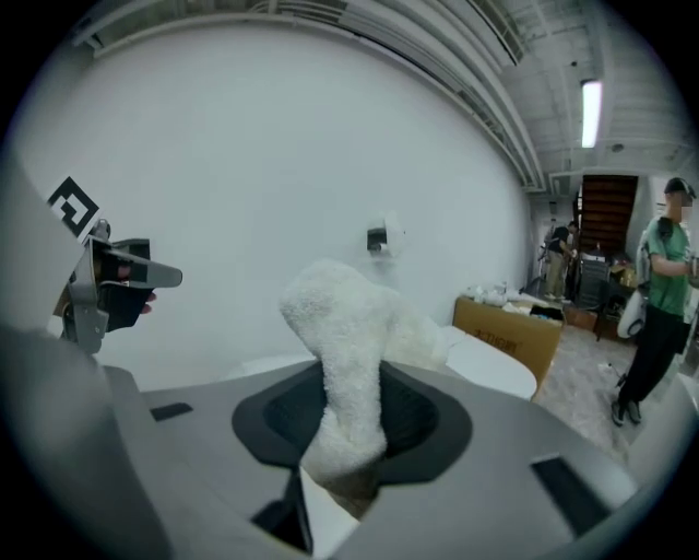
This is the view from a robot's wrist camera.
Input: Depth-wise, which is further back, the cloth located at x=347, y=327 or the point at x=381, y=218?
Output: The point at x=381, y=218 sits farther back.
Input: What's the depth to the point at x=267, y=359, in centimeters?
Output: 49.0 cm from the camera.
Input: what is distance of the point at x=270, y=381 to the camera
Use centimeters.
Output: 6.9 cm or so.
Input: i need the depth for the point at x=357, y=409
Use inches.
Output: It's roughly 3.3 in from the lens.
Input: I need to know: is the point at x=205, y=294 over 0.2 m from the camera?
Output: Yes
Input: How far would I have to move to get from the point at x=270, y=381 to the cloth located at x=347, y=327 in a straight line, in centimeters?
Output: It comes to 5.2 cm.
